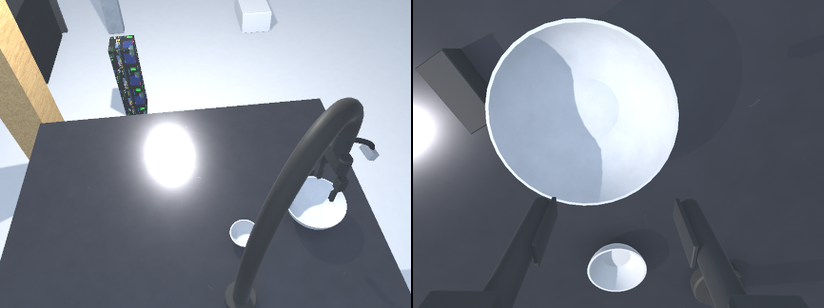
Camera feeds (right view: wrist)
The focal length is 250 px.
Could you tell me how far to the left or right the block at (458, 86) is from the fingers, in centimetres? Left 16.7 cm
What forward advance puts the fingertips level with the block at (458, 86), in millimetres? 143 mm
